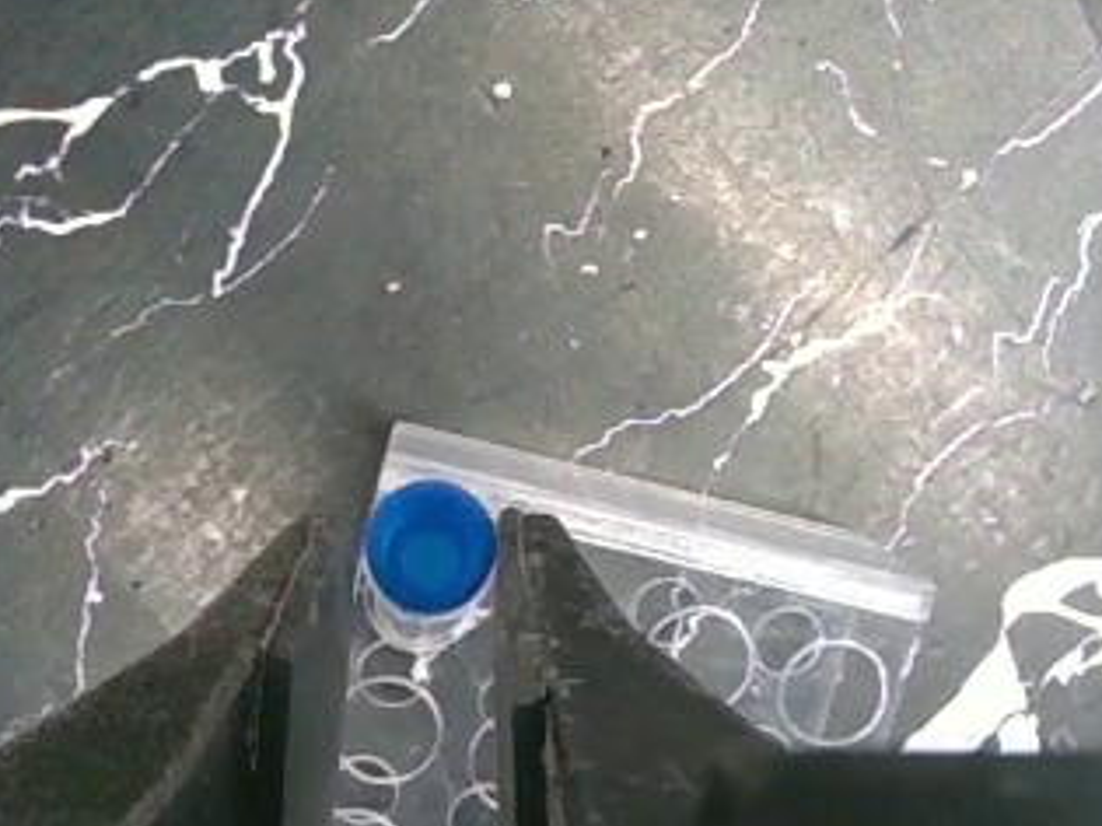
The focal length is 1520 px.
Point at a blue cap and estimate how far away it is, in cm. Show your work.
Position in the image: (432, 540)
Endpoints: (430, 481), (430, 614)
Size in pixels = 614 - 481 = 133 px
Physical size: about 1.3 cm
Distance from the camera = focal length * physical size / size in pixels = 1520 * 1.3 / 133 = 14.9 cm
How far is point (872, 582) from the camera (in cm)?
23.5
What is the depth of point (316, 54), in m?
0.225
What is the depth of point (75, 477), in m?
0.230
